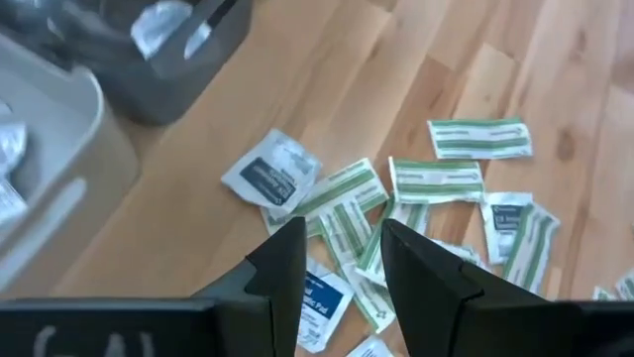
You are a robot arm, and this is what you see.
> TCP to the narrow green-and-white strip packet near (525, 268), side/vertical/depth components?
149 millimeters right, 92 millimeters down and 112 millimeters forward
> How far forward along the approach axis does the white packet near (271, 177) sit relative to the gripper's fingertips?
110 millimeters
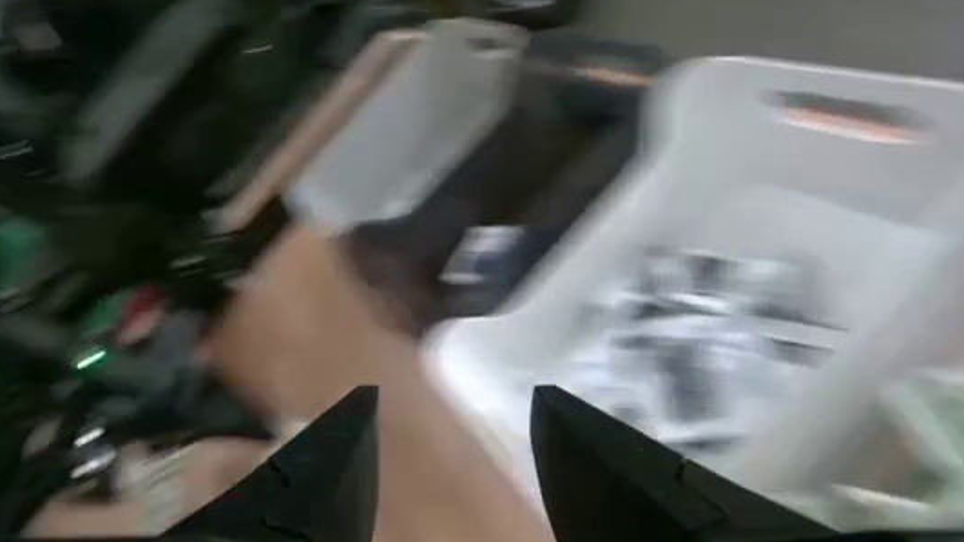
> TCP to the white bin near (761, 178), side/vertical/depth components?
169 millimeters right, 12 millimeters up and 203 millimeters forward
